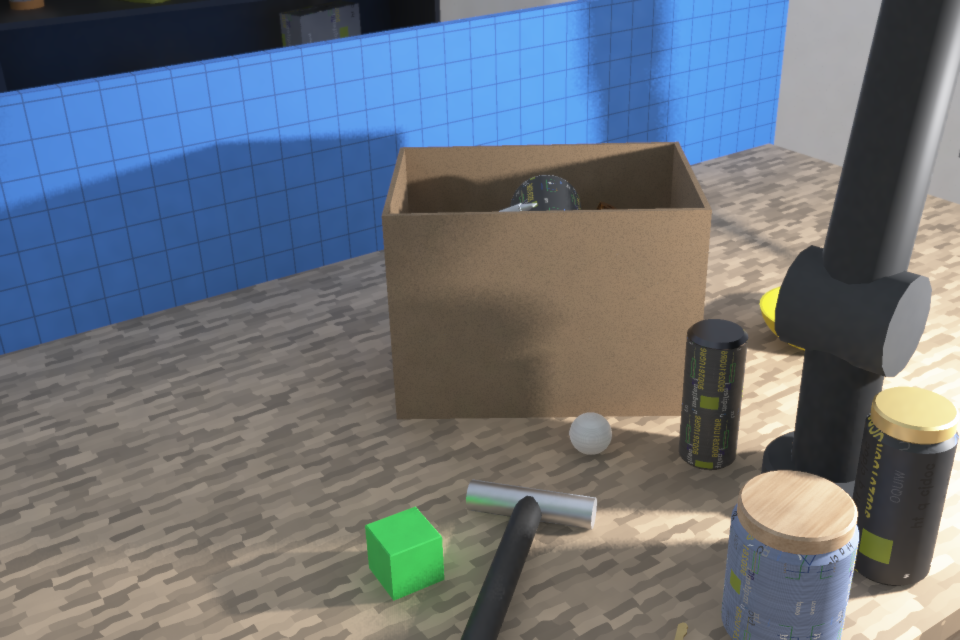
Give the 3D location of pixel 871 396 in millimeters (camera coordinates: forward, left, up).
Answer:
(852, -318, -62)

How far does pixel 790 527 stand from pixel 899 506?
0.415 ft

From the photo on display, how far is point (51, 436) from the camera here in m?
1.047

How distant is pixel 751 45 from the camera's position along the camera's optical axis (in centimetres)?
169.4

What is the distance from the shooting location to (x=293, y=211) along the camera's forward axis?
4.404ft

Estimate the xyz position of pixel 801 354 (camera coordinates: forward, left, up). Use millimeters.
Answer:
(1153, -354, -38)

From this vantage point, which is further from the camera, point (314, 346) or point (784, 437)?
point (314, 346)

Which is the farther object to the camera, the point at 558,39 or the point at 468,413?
the point at 558,39

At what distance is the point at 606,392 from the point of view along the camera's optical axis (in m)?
1.039

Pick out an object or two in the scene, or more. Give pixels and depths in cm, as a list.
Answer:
- jar [789,559]: 70.8 cm
- cube [405,553]: 80.9 cm

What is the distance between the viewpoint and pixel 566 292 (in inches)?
38.93

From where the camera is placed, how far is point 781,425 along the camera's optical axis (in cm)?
102.9

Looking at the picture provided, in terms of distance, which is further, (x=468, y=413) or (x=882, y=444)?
(x=468, y=413)

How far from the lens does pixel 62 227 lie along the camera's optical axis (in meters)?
1.186

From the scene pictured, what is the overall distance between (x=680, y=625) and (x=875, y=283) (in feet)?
0.985

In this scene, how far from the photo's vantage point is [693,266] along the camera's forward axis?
97.4 cm

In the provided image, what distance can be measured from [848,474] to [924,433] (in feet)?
0.451

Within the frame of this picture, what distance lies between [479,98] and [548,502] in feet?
2.349
